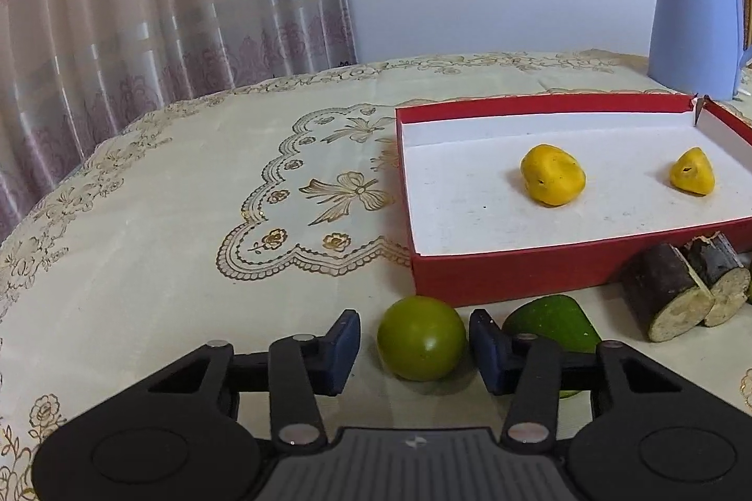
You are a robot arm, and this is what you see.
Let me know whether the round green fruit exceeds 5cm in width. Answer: No.
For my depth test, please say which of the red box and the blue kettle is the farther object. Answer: The blue kettle.
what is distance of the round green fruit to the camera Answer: 13cm.
